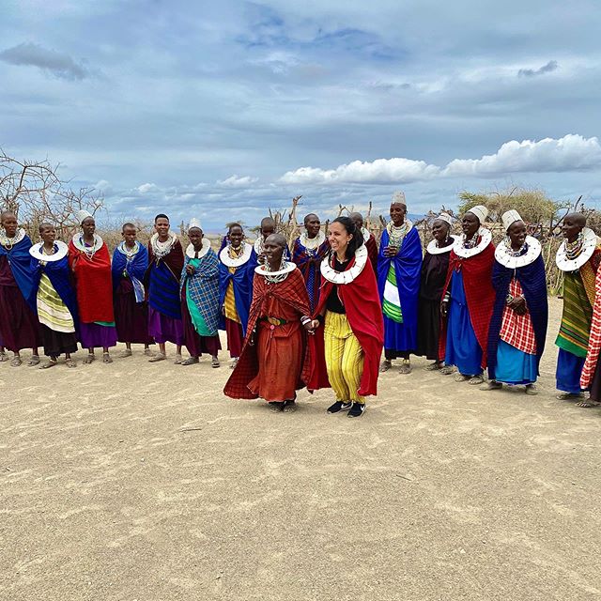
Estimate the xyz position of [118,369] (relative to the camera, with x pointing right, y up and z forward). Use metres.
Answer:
(-2.42, -0.92, 7.58)

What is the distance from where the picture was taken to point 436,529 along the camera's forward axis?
329 centimetres

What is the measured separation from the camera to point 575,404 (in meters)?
5.67

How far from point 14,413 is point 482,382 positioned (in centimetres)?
504

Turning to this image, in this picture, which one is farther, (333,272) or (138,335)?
(138,335)

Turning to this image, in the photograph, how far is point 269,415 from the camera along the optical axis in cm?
536

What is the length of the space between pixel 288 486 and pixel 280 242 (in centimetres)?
215

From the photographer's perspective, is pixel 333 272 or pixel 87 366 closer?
pixel 333 272

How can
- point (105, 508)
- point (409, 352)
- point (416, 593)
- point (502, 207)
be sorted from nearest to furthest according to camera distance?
point (416, 593) → point (105, 508) → point (409, 352) → point (502, 207)

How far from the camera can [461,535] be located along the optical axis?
10.5 feet

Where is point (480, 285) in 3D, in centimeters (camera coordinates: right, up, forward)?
(201, 16, 636)

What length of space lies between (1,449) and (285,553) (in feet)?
9.73

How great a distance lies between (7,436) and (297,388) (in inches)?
104

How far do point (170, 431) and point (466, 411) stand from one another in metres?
2.78

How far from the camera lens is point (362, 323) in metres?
5.01

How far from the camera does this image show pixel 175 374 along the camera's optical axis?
725 centimetres

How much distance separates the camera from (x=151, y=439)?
16.0ft

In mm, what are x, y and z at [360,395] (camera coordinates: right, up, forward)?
(540, -864, 5148)

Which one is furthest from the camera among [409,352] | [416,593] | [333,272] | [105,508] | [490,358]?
[409,352]

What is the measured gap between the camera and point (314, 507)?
11.7 ft

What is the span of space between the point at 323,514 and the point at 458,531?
80cm

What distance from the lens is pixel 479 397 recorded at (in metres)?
5.96

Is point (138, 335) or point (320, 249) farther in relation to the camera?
point (138, 335)
